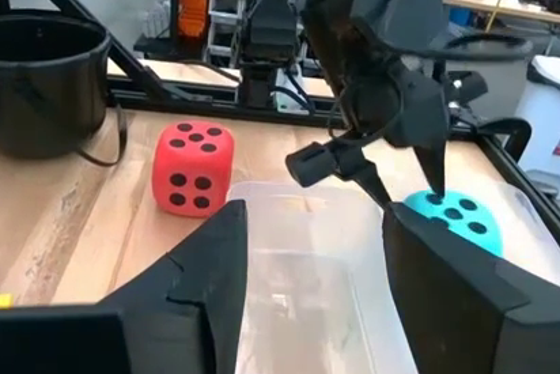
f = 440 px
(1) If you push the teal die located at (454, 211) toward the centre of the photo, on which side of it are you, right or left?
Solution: right
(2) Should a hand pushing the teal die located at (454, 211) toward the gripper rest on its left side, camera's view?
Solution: no
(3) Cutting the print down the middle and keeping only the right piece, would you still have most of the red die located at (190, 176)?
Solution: no
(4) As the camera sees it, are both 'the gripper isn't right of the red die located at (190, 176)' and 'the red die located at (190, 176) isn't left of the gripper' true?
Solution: no
